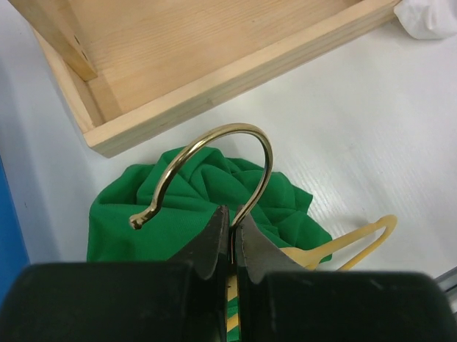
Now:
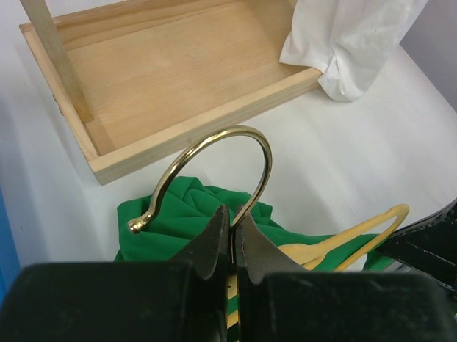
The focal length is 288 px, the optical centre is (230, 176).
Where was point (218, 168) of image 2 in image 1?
[247, 137]
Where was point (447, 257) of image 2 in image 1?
out of view
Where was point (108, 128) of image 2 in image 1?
[114, 86]
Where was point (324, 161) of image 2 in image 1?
[390, 128]
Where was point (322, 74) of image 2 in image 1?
[401, 0]
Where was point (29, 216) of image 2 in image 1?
[33, 193]
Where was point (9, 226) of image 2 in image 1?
[11, 203]
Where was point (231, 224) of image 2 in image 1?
on the gripper
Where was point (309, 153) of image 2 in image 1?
[371, 117]
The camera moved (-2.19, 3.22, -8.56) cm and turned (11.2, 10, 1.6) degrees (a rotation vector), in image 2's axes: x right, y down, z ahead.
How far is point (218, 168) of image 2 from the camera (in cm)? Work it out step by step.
Same point in image 1: (247, 137)
Lens distortion: small
With the camera's turn undone = (247, 137) rotated by (-11.2, -10, -1.6) degrees = (196, 194)
Disparity in y = 194 − 168 = 26 px
Pixels from centre = 194 − 176 = 18 px
Depth = (focal length × move down − pixels from centre × move ahead) ÷ disparity = (288 × 3.22 − 18 × (-8.56)) ÷ 26 = (927.36 − (-154.08)) ÷ 26 = 1081.44 ÷ 26 = 41.6 cm
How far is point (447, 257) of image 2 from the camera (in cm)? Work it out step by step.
Same point in image 1: out of view, so can't triangulate
Depth by eye ≈ 26.3 cm
